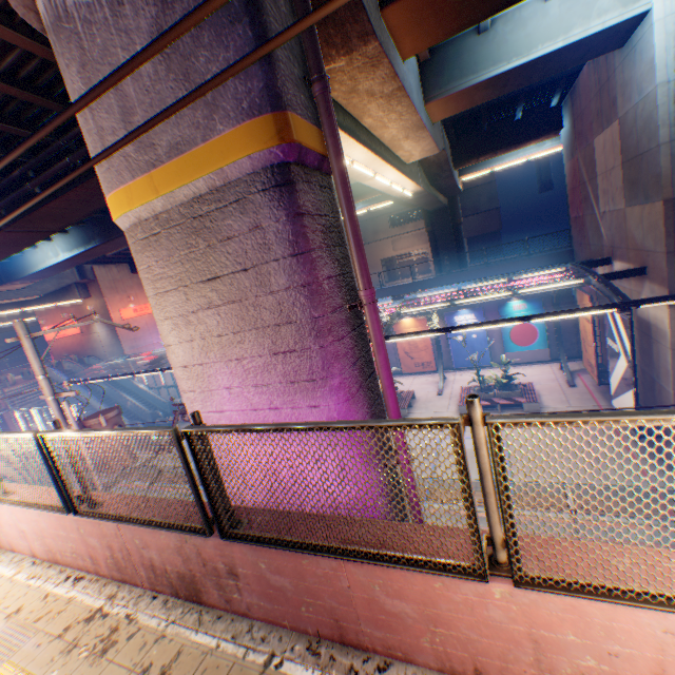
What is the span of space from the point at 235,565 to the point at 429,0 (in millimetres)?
9746

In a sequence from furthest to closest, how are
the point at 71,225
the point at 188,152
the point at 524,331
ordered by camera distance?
1. the point at 524,331
2. the point at 71,225
3. the point at 188,152

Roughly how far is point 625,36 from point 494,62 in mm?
3737

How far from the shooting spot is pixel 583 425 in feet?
5.87

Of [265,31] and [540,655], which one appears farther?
[265,31]

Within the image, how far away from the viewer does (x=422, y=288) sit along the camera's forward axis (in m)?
24.7

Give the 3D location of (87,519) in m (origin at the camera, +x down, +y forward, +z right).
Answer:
(2.35, 4.36, -3.24)

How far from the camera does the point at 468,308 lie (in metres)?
23.6

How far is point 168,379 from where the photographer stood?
36750 mm

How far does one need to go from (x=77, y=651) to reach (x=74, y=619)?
55cm

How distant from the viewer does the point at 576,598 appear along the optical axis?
2100 mm

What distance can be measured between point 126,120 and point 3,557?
7.21 metres

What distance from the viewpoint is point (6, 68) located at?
7.75 metres

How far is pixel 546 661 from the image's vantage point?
7.53 ft

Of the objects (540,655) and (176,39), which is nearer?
(176,39)

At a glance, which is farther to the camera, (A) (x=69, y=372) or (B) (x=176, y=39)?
(A) (x=69, y=372)

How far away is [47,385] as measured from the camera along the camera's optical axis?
8.01 metres

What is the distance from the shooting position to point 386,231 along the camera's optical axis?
44.7 metres

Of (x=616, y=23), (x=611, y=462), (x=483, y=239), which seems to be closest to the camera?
(x=616, y=23)

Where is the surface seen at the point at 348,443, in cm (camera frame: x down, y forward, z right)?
(143, 455, 15)

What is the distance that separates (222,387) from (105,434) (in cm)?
170

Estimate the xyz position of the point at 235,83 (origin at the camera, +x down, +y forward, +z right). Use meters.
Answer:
(-2.77, 3.69, -1.11)

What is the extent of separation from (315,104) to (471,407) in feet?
14.2
